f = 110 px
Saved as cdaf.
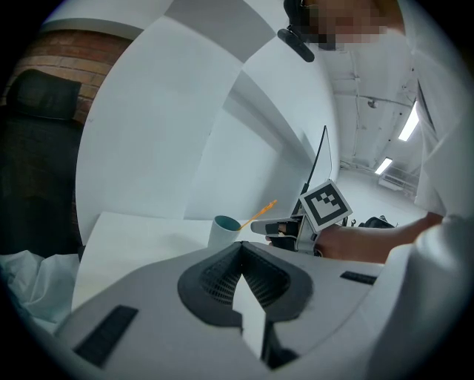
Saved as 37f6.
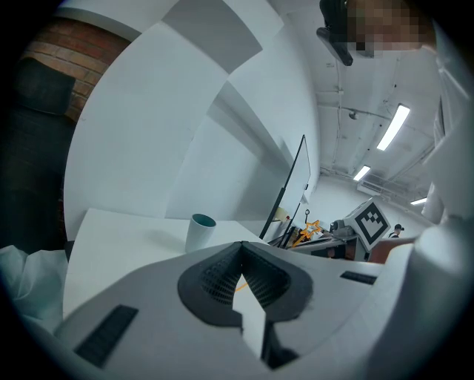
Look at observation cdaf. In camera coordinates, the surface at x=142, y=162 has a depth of 275 mm.
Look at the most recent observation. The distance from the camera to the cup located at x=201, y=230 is 291 mm.
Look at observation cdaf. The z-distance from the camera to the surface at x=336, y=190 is 143 mm.
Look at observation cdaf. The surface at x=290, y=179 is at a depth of 1275 mm.
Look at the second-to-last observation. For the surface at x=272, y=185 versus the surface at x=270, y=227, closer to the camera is the surface at x=270, y=227.
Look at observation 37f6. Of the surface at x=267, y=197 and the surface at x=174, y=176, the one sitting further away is the surface at x=267, y=197.
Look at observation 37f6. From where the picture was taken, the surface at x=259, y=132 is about 827 mm away.
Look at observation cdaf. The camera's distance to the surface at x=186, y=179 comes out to 382 mm.
